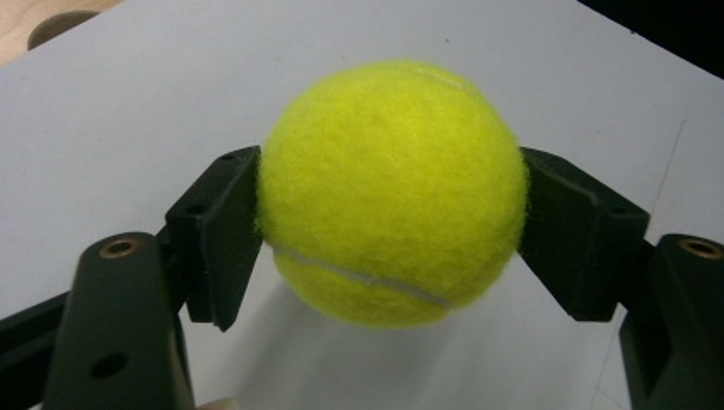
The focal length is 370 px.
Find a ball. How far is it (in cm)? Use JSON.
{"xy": [393, 193], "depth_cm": 8.2}
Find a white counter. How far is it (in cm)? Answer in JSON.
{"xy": [128, 110], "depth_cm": 17.4}
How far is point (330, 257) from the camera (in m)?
0.09
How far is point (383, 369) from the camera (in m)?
0.14
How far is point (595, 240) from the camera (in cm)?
7.8
